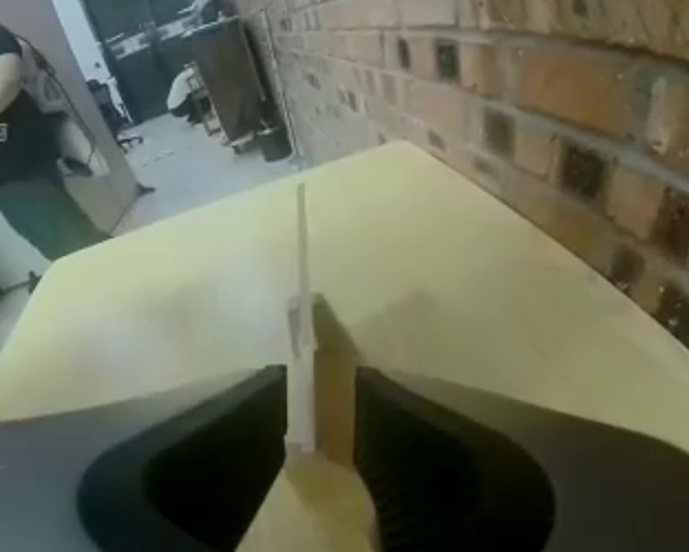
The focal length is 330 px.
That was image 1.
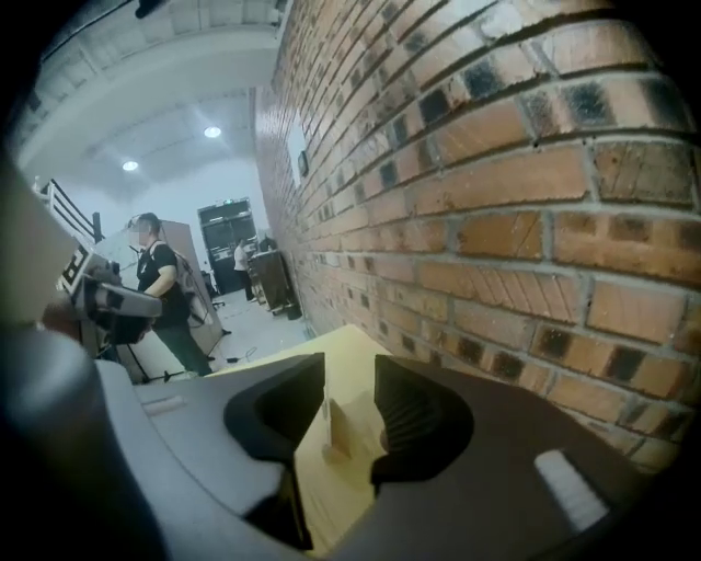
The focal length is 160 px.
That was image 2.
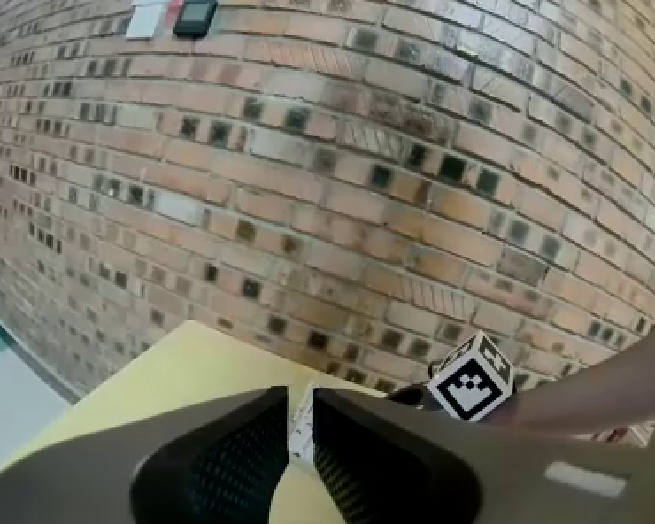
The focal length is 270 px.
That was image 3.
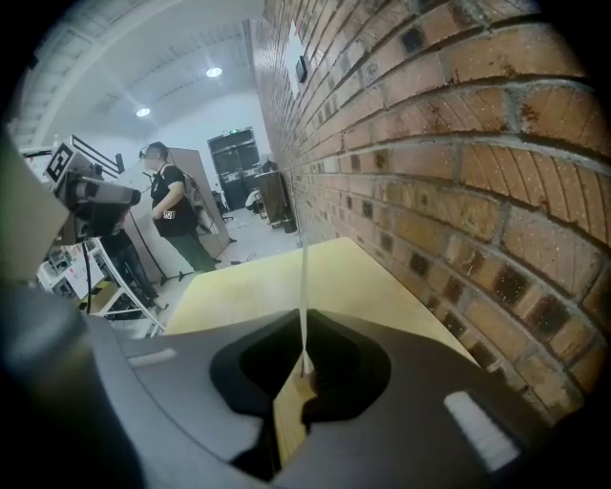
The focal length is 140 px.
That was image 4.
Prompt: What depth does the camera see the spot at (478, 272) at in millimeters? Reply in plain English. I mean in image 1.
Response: Around 277 mm.

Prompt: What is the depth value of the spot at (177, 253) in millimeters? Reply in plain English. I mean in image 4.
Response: About 1733 mm.

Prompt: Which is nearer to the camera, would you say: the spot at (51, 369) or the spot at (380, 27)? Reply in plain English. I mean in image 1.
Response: Pretty sure it's the spot at (51, 369).

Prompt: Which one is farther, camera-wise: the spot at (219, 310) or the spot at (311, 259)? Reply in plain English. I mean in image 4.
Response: Farther: the spot at (311, 259)

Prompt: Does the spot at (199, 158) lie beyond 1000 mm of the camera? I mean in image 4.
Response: yes

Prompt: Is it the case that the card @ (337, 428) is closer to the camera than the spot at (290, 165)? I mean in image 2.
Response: yes

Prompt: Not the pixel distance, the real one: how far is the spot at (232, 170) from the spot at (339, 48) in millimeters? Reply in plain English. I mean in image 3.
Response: About 317 mm.

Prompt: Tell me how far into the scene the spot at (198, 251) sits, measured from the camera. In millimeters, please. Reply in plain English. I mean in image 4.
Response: Looks like 1357 mm.

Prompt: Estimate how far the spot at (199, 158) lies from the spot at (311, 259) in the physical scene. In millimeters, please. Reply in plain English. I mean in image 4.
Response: 2814 mm

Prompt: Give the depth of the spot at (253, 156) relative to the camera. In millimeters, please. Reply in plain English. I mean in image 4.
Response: That's 4444 mm.

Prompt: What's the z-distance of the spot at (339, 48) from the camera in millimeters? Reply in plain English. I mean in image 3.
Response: I'd say 429 mm.

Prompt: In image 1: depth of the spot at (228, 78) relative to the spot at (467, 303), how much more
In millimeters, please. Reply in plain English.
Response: I'd say 1861 mm.

